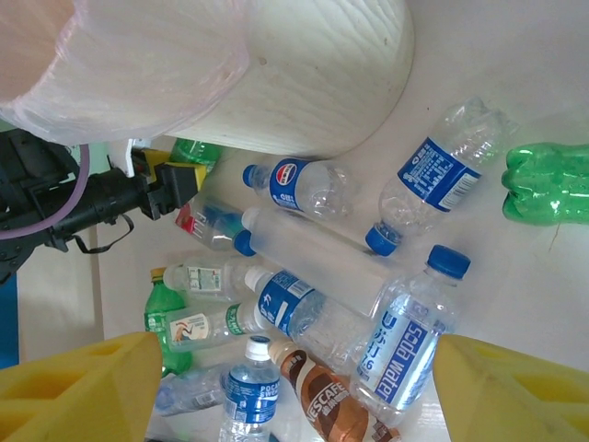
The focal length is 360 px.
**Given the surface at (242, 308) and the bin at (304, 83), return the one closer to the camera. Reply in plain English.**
Between the surface at (242, 308) and the bin at (304, 83), the one more in the foreground is the bin at (304, 83).

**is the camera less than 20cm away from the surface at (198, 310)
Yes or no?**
no

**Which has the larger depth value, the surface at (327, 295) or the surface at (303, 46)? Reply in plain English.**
Between the surface at (327, 295) and the surface at (303, 46), the more distant from the lens is the surface at (327, 295).

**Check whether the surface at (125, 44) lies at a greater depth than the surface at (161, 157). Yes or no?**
no

